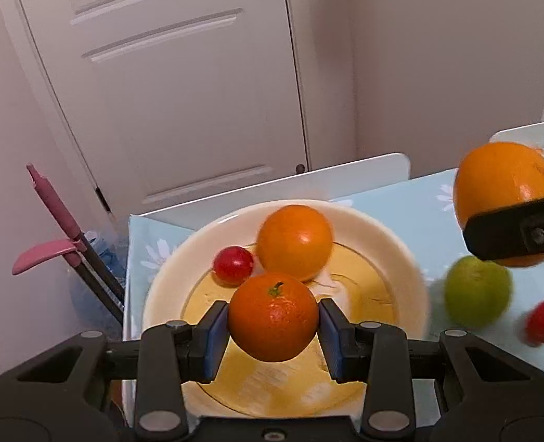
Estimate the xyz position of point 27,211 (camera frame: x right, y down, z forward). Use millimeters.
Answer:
(-656, -24, 897)

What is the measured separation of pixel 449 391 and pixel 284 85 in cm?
122.0

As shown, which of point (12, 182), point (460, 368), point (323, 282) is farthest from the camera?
point (12, 182)

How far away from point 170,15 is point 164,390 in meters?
1.13

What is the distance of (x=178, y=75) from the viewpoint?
1.11m

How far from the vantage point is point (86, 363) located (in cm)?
8.0

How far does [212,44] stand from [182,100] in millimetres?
204

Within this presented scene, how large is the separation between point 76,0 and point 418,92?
964mm

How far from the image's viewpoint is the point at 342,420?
0.06 metres

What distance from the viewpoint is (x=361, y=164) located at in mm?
360

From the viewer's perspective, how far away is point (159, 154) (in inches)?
50.11

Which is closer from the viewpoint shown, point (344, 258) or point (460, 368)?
point (460, 368)

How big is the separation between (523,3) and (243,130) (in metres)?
0.99

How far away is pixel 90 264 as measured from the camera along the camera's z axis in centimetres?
50.0

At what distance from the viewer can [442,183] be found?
374mm

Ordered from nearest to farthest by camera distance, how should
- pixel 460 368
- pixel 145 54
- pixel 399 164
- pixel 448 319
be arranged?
pixel 460 368 < pixel 448 319 < pixel 399 164 < pixel 145 54

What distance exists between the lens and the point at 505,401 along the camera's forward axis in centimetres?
6.0

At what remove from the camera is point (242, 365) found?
26.0 cm

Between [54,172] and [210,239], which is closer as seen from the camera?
[210,239]

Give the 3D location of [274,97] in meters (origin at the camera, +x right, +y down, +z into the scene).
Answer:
(0.009, -0.401, 1.221)

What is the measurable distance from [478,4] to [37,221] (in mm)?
1145

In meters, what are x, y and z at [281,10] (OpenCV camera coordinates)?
(0.027, -0.624, 1.031)

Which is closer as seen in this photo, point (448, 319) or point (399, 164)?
point (448, 319)
